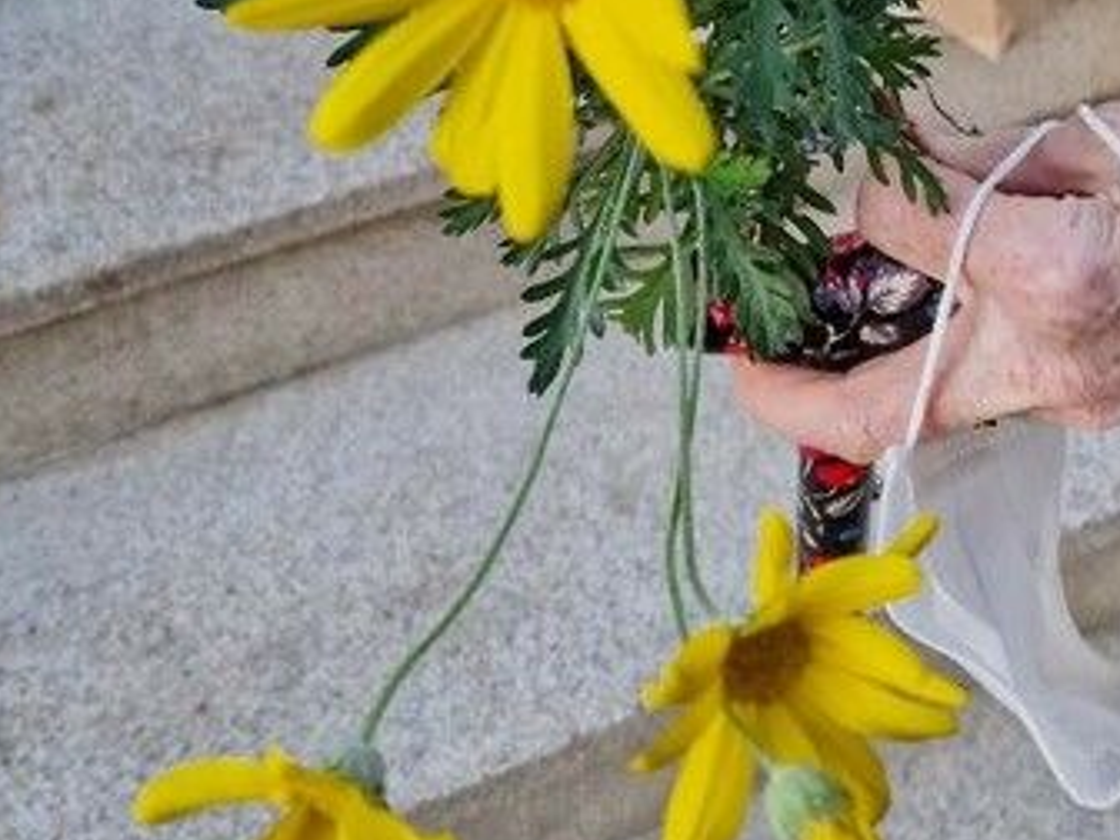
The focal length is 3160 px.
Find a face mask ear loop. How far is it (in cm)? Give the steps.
Position in the image: (958, 278)
Endpoints: (898, 458), (1041, 121)
Apparent size = sqrt((1041 - 898)^2 + (458 - 121)^2) = 366 px
True size ≈ 9.9 cm
Distance from the camera = focal length * true size / apparent size = 3160 * 9.9 / 366 = 85.5 cm
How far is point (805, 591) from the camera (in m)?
0.673
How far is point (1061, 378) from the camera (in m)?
0.879
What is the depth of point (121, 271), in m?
1.218
